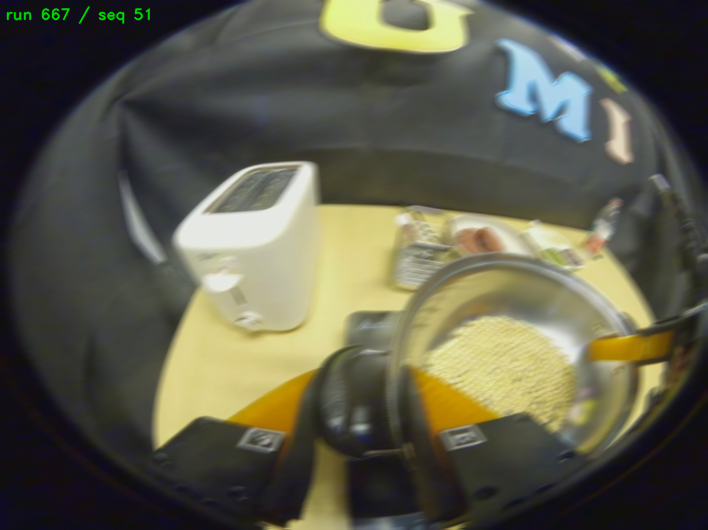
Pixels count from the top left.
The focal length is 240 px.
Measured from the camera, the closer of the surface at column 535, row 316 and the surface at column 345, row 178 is the surface at column 535, row 316.
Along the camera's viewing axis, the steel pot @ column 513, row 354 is 19 cm out.
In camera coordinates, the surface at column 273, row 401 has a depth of 10 cm.
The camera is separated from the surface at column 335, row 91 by 38 cm.
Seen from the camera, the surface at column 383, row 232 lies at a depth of 52 cm.
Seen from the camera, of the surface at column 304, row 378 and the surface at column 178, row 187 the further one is the surface at column 178, row 187.
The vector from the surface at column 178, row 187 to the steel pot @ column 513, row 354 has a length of 84 cm.
